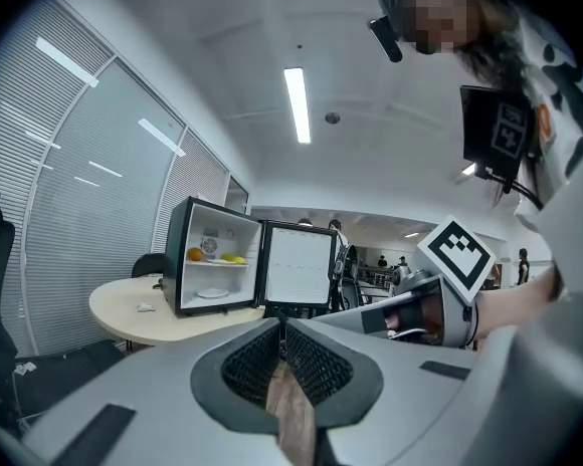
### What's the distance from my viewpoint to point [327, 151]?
3.084 metres

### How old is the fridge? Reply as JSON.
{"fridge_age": null, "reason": "can't tell from the photo"}

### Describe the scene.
A gripper with dark, textured fingers points into a bright indoor room with blinds along the left wall. A small open fridge holding an orange, a yellow item and a white plate stands on a pale table. At the right, a person's arm is near a device with a black-and-white square marker, and other people are in the background.

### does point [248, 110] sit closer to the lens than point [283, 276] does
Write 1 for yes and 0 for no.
0

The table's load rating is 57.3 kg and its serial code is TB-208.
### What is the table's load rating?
57.3 kg

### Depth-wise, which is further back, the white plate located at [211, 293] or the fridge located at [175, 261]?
the white plate

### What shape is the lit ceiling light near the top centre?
A long, thin rectangle

